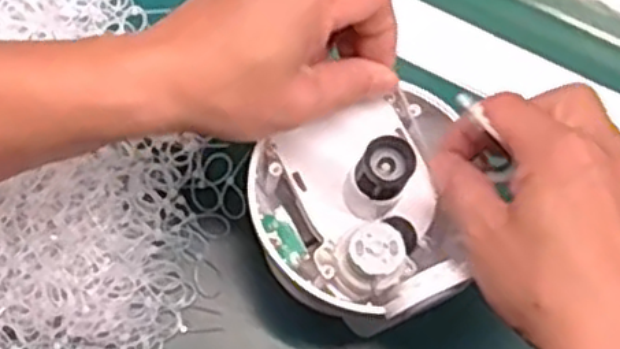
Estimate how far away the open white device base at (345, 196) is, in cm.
40.9
